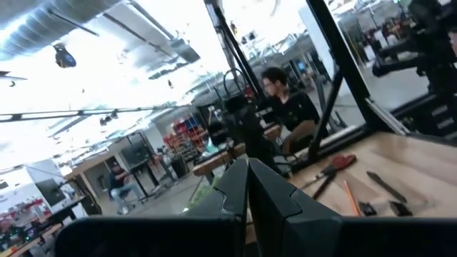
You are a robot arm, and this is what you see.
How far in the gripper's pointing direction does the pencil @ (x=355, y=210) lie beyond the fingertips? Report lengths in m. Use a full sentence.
Ignoring sideways offset, the pencil @ (x=355, y=210) is ahead of the fingertips along the gripper's pointing direction by 0.260 metres.

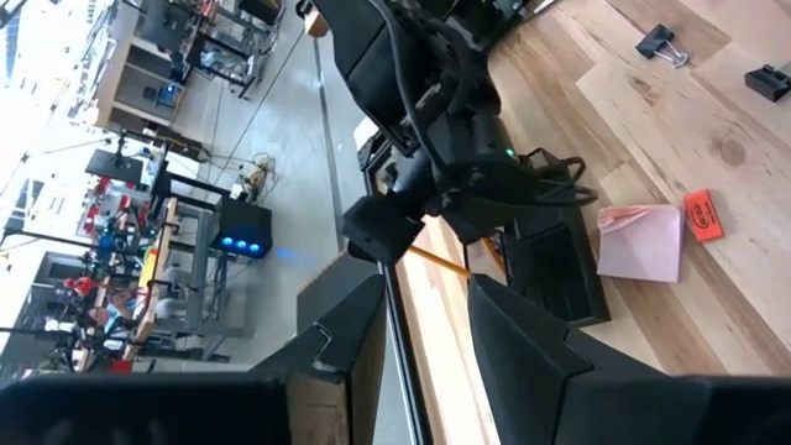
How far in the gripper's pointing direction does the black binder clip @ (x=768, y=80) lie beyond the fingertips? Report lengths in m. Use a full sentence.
Ignoring sideways offset, the black binder clip @ (x=768, y=80) is ahead of the fingertips along the gripper's pointing direction by 0.285 metres.

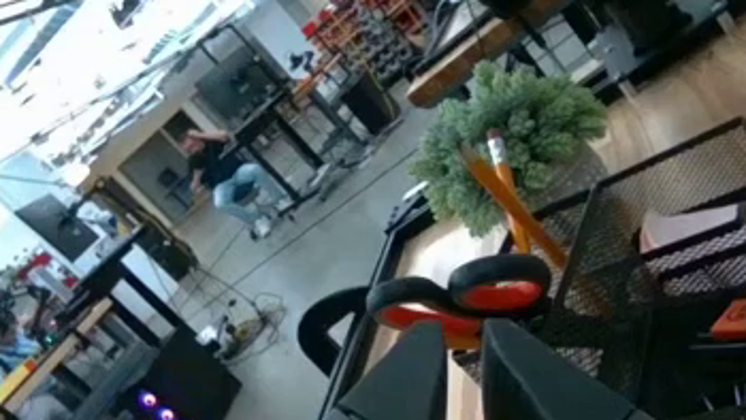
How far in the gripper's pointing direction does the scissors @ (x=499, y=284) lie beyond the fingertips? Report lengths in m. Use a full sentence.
Ignoring sideways offset, the scissors @ (x=499, y=284) is ahead of the fingertips along the gripper's pointing direction by 0.138 metres.

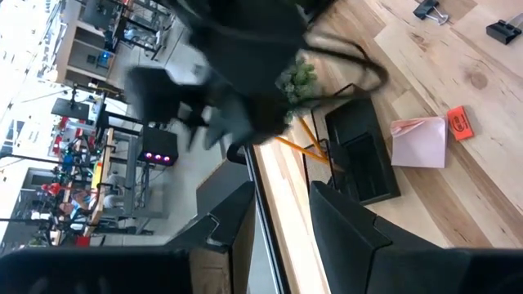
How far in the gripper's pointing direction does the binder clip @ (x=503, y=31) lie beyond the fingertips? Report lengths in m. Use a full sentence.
Ignoring sideways offset, the binder clip @ (x=503, y=31) is ahead of the fingertips along the gripper's pointing direction by 0.288 metres.

